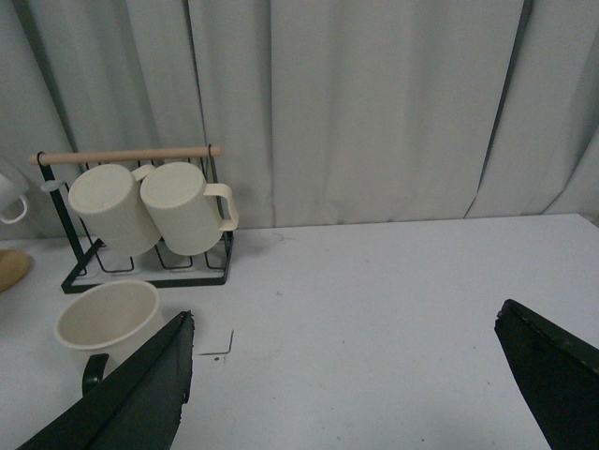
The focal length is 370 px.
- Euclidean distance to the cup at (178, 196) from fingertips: 0.364m
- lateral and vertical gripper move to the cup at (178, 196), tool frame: 0.149m to the left, then 0.112m down
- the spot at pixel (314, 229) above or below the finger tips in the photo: above
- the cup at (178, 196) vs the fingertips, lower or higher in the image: higher
